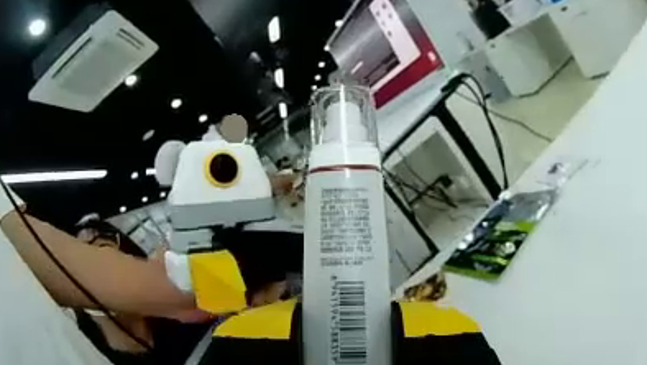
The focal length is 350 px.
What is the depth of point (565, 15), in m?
2.320
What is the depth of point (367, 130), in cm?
13.6
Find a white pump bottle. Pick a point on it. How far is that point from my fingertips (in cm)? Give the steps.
Where the fingertips would meet: at (375, 293), depth ≈ 12.8 cm
White pump bottle: at (344, 257), depth ≈ 11.0 cm
Ahead = object depth − fingertip depth = 11.0 − 12.8 = -1.8 cm
Right of the fingertips ≈ -1.2 cm
Down from the fingertips ≈ -2.1 cm
Distance = √(ahead² + right² + down²) = √((-1.8)² + (-1.2)² + (-2.1)²) = 3.0 cm
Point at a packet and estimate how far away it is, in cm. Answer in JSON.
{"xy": [506, 239], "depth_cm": 38.6}
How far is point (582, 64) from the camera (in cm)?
250.3
